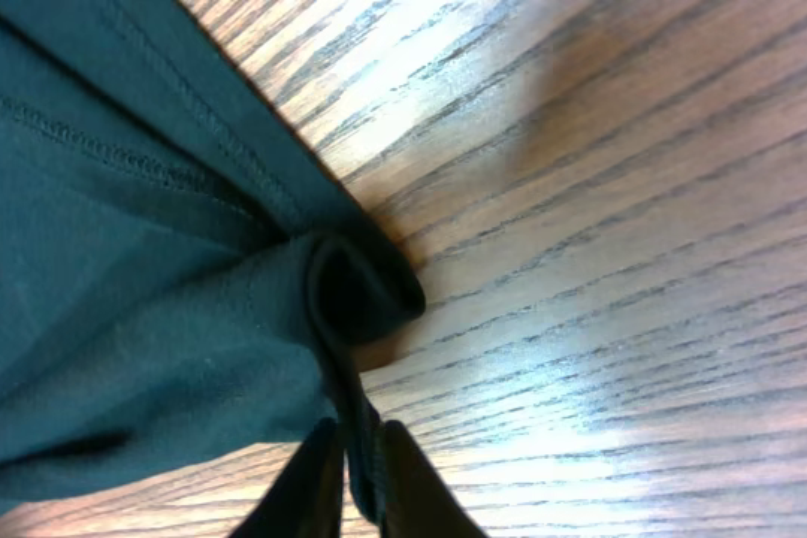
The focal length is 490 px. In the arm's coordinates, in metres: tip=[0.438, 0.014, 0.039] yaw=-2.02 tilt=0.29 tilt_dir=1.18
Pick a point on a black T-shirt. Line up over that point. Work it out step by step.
Black T-shirt: pixel (347, 299)
Where the gripper would land: (402, 331)
Gap right in the image ≈ -0.015 m
Gap up in the image ≈ 0.010 m
Image right, in the arm's axes = (cos(yaw), sin(yaw)) = (cos(-2.02), sin(-2.02)) = (-0.434, -0.901)
Image up, in the arm's axes = (-sin(yaw), cos(yaw)) = (0.901, -0.434)
Move = gap right × image right + gap up × image up = -0.015 × (-0.434, -0.901) + 0.010 × (0.901, -0.434) = (0.016, 0.009) m
New position = tip + move = (0.438, 0.014) + (0.016, 0.009) = (0.454, 0.023) m
Distance to move = √(0.016² + 0.009²) = 0.018 m
Already lined up (within 0.02 m)? 0.018 < 0.02, so yes
